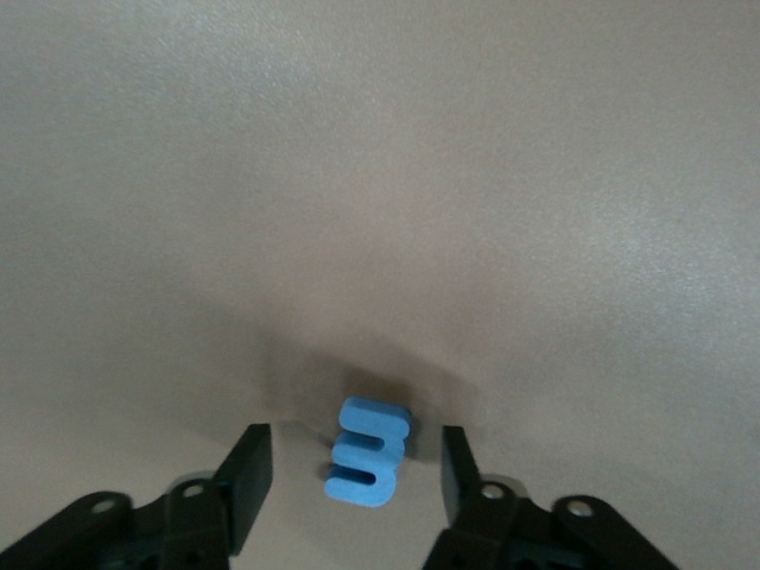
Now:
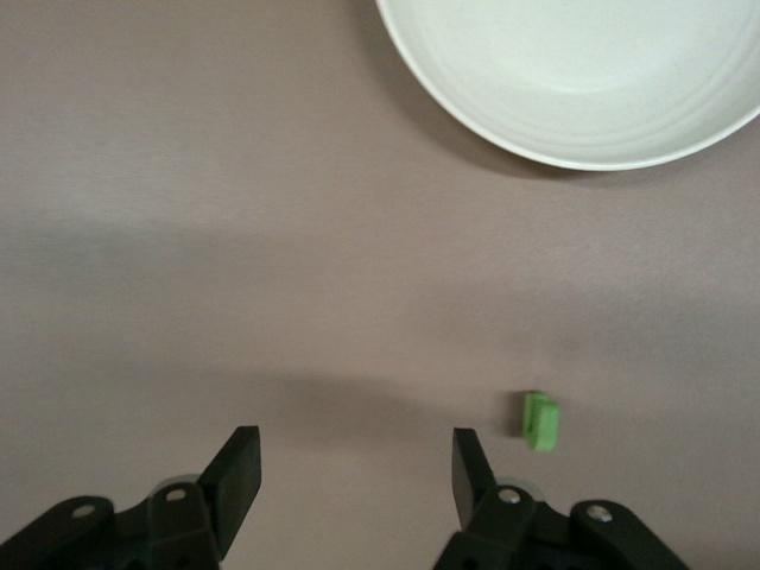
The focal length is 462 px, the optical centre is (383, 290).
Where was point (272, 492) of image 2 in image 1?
[614, 463]
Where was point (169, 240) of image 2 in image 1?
[656, 41]
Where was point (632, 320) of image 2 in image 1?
out of view
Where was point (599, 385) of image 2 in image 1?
out of view
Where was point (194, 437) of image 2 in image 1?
[545, 354]
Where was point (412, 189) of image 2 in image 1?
out of view
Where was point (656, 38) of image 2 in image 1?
out of view
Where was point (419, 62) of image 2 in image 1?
out of view
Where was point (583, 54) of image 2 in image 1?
out of view
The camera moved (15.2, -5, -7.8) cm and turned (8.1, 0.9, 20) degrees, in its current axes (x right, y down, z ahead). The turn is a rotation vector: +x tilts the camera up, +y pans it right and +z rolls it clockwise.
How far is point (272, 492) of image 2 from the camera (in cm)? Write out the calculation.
Match in image 1: (614, 463)
Lens distortion: small
With the camera's turn undone = (614, 463) rotated by (-8.1, -0.9, -20) degrees = (675, 444)
Disparity in x = 675 − 272 = 403 px
Pixels from centre = 675 − 383 = 292 px
Depth = (focal length × move right − pixels from centre × move ahead) / disparity = (462 × 15.2 − 292 × (-7.8)) / 403 = (7022.4 − (-2277.6)) / 403 = 9300 / 403 = 23.1 cm
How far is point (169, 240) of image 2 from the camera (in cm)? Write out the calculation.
Match in image 1: (656, 41)
Lens distortion: small
With the camera's turn undone = (656, 41) rotated by (-8.1, -0.9, -20) degrees = (545, 51)
Disparity in x = 545 − 169 = 376 px
Pixels from centre = 545 − 383 = 162 px
Depth = (focal length × move right − pixels from centre × move ahead) / disparity = (462 × 15.2 − 162 × (-7.8)) / 376 = (7022.4 − (-1263.6)) / 376 = 8286 / 376 = 22.0 cm
